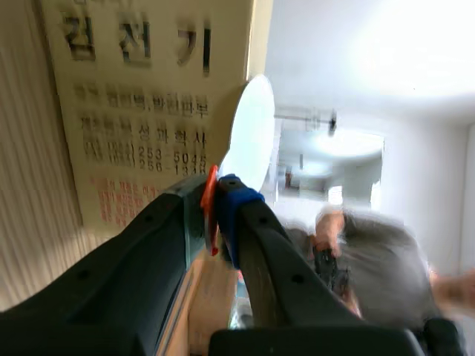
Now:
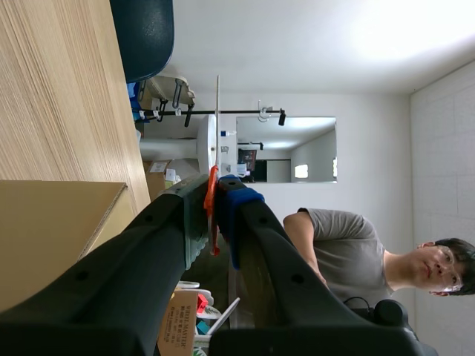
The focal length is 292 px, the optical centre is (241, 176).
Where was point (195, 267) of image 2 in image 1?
hidden
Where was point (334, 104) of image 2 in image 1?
[385, 129]
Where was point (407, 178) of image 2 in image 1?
[457, 217]
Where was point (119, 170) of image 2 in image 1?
hidden
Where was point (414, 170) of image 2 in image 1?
[466, 210]
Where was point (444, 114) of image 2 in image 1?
out of view
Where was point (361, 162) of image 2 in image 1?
[407, 192]
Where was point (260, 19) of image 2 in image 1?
[328, 26]
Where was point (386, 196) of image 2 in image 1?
[430, 232]
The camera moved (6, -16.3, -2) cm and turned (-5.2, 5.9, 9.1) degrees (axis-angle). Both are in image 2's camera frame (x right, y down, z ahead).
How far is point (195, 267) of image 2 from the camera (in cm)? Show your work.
In image 1: hidden, so can't triangulate
Estimated depth ≈ 103.0 cm
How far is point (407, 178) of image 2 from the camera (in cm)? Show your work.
In image 1: (457, 217)
Lens distortion: small
Corrected for the turn = (457, 217) rotated by (5.2, -5.9, -9.1) degrees = (415, 159)
Disparity in y = 159 - 178 = -19 px
Pixels from centre = 159 - 176 = -17 px
Depth = (focal length × move down - pixels from centre × move ahead) / disparity = (292 × (-16.3) - (-17) × (-2)) / (-19) = (-4759.6 - 34) / (-19) = -4793.6 / (-19) = 252.3 cm
